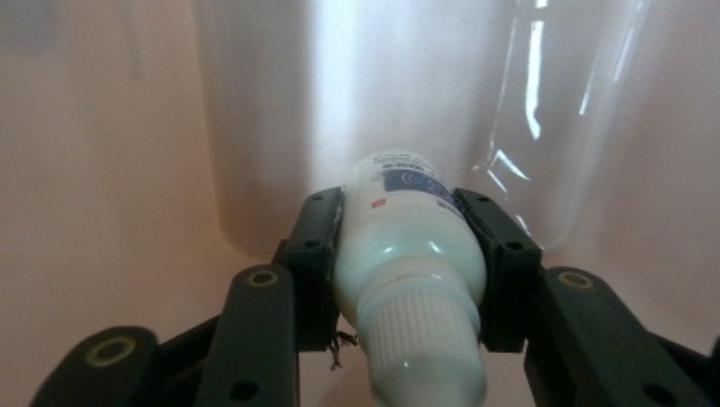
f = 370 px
- Is point <588, 243> less than 0.07 m out from the lens? Reply YES or NO.
= NO
- What's the range from the camera to point <491, 192>? Answer in meters. Digits only.
= 0.145
- How far from point <420, 228> is point <355, 221>? Answer in meters. Digits only.
= 0.015
